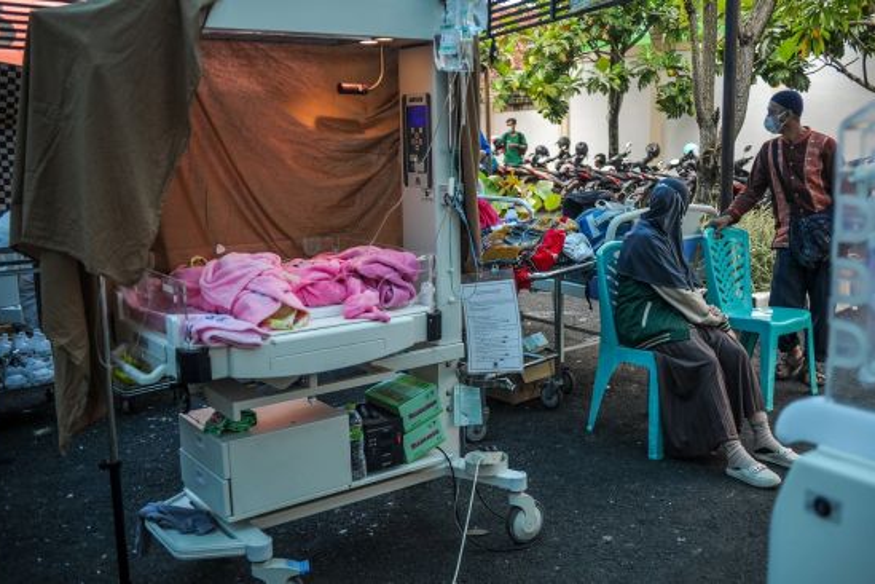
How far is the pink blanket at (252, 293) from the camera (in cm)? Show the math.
Edges: (204, 307), (306, 307)
True size ≈ 37.1 cm
Size in pixels = 306 − 204 = 102 px
Focal length ≈ 870 px
Depth = focal length × true size ÷ size in pixels = 870 × 37.1 ÷ 102 = 316.4 cm
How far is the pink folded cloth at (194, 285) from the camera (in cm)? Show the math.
Edges: (192, 265), (199, 311)
True size ≈ 17.2 cm
Size in pixels = √((199 − 192)² + (311 − 265)²) = 47 px
Depth = focal length × true size ÷ size in pixels = 870 × 17.2 ÷ 47 = 318.4 cm
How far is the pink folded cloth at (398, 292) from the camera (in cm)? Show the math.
Edges: (375, 288), (416, 288)
True size ≈ 16.2 cm
Size in pixels = 416 − 375 = 41 px
Depth = focal length × true size ÷ size in pixels = 870 × 16.2 ÷ 41 = 343.8 cm
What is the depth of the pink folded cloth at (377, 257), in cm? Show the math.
Edges: (340, 258), (421, 265)
True size ≈ 32.8 cm
Size in pixels = √((421 − 340)² + (265 − 258)²) = 81 px
Depth = focal length × true size ÷ size in pixels = 870 × 32.8 ÷ 81 = 352.3 cm
